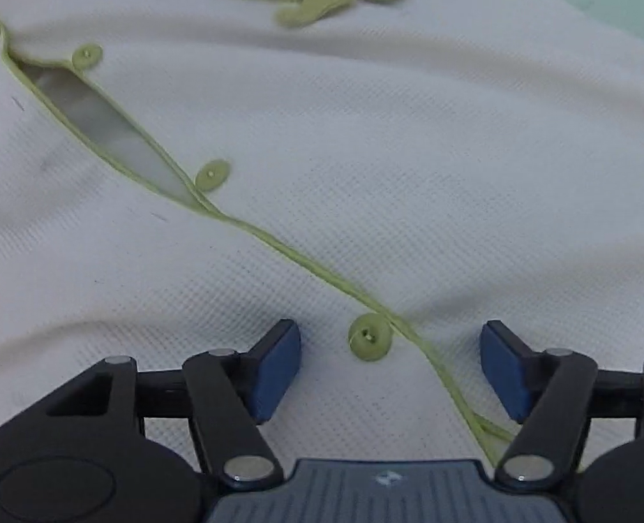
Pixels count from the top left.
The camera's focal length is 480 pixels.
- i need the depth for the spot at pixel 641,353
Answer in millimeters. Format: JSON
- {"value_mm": 146}
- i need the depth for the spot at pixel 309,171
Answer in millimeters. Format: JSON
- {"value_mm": 188}
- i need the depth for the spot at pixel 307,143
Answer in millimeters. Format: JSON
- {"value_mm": 194}
